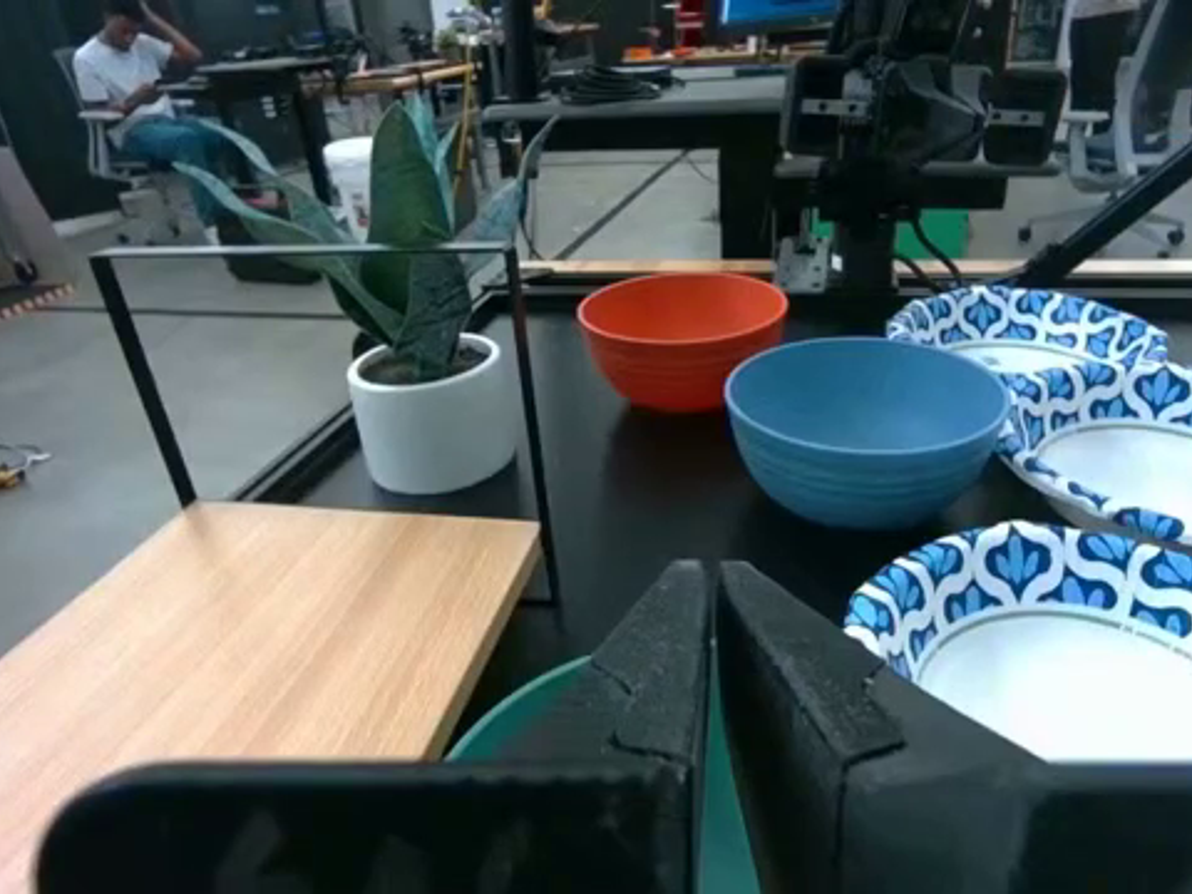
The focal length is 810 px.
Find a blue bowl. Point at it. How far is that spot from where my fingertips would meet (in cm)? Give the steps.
Where the fingertips would meet: pixel (712, 597), depth ≈ 11.0 cm
Blue bowl: pixel (865, 413), depth ≈ 48.9 cm
Ahead = object depth - fingertip depth = 48.9 - 11.0 = 37.9 cm
Right of the fingertips ≈ 12.8 cm
Down from the fingertips ≈ -4.5 cm
Distance = sqrt(ahead^2 + right^2 + down^2) = sqrt(37.9^2 + 12.8^2 + (-4.5)^2) = 40.3 cm
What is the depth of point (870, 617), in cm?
31.7
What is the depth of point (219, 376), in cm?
303.0
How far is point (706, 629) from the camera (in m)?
0.084
